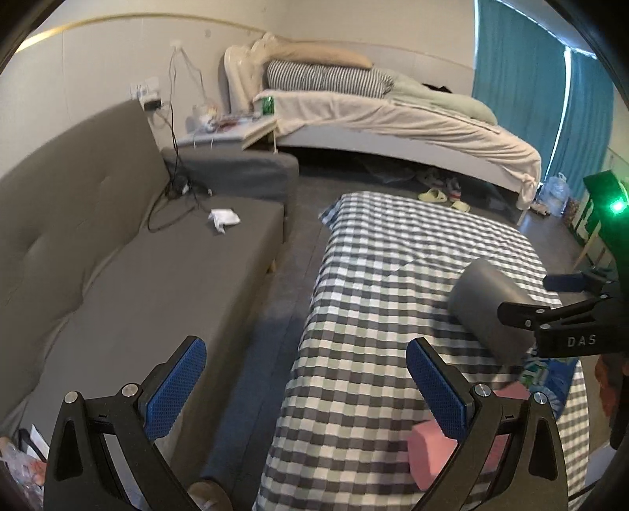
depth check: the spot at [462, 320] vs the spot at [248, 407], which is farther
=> the spot at [248, 407]
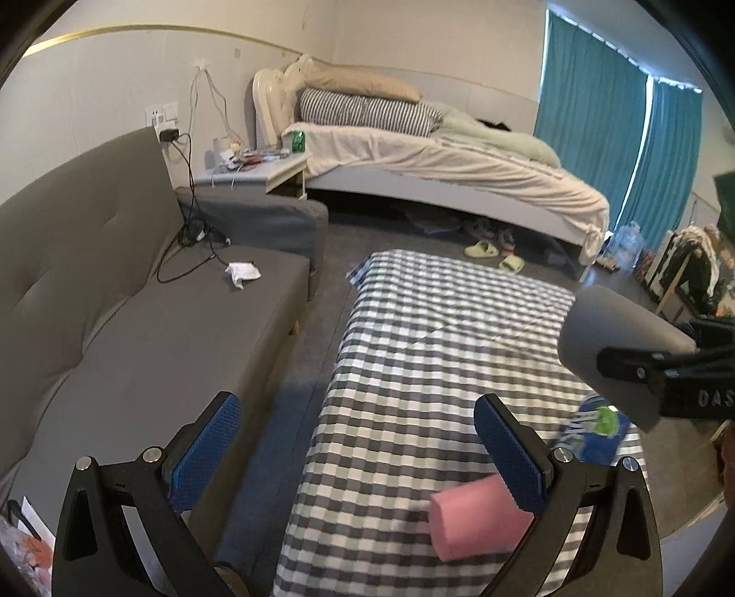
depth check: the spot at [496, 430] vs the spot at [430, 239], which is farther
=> the spot at [430, 239]
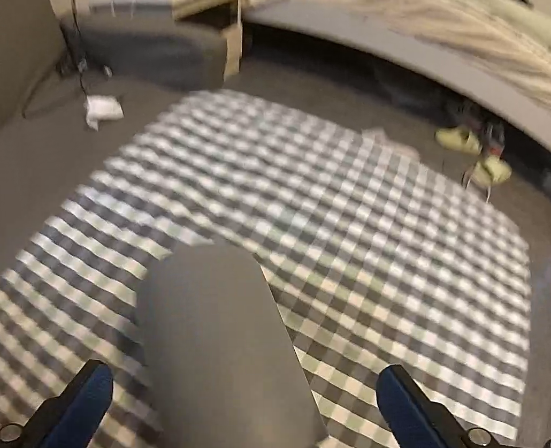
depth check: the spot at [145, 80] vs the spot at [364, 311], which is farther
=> the spot at [145, 80]
